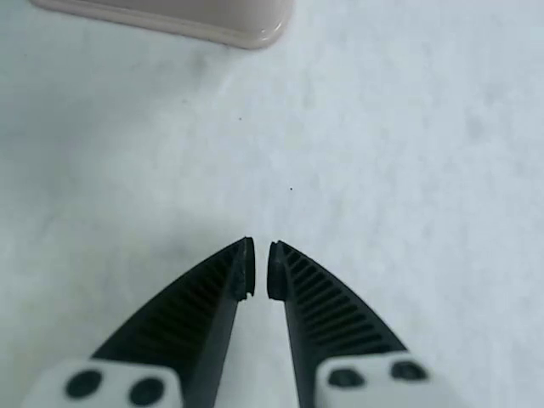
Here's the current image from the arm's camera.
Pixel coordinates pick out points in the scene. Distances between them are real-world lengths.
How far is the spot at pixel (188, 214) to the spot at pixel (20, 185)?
Roughly 7.6 cm in a straight line.
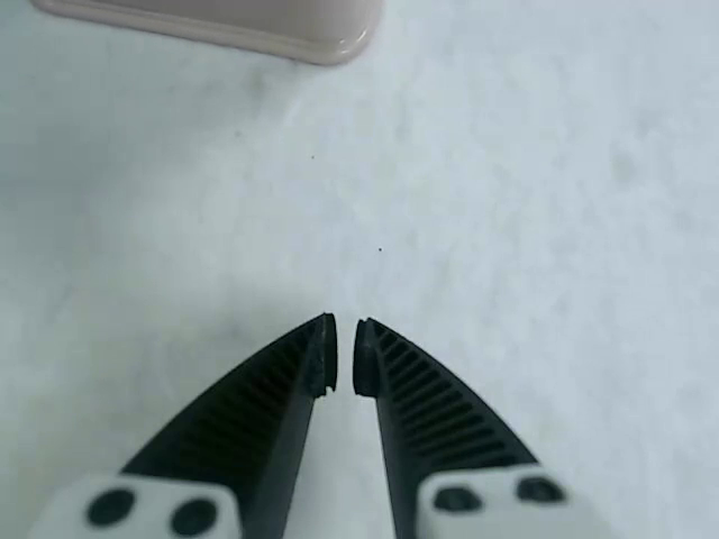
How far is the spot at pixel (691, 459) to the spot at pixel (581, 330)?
Roughly 4.7 cm in a straight line.
